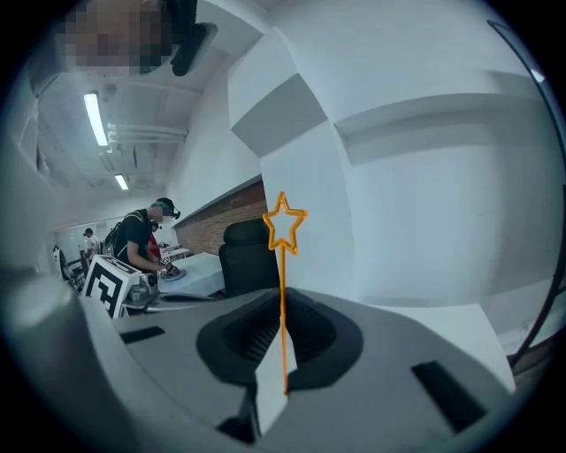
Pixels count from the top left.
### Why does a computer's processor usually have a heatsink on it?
It draws heat away from the processor so it doesn't overheat.

### Could you check if the star stick located at 285,223 is closer to the camera than 300 mm? Answer in JSON.
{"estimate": false}

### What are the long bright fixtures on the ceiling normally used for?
They light up the room.

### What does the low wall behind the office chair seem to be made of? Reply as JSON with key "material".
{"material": "brick"}

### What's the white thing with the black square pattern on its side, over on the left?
a box with a fiducial marker

